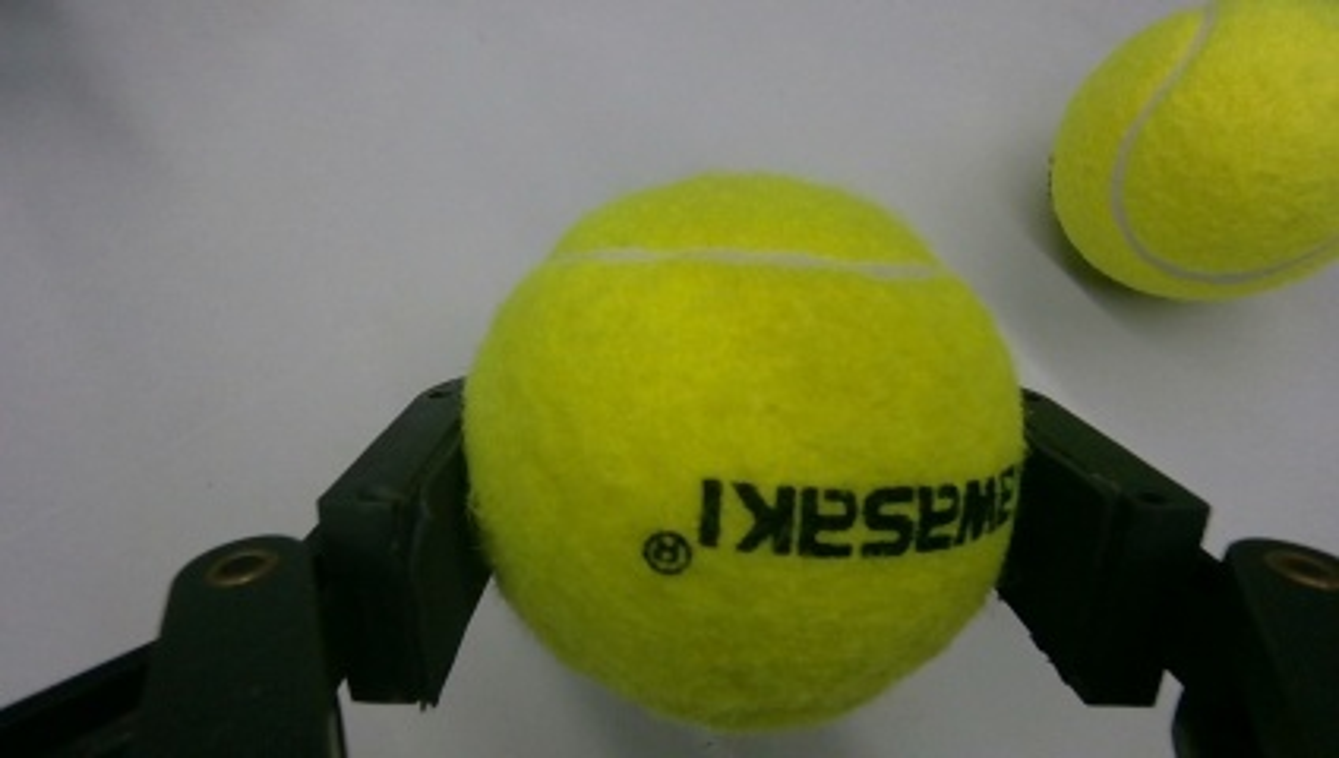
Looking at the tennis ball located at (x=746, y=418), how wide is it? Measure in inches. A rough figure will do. Best guess: 2 in.
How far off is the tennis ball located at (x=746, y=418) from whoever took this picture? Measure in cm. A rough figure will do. It's 6 cm away.
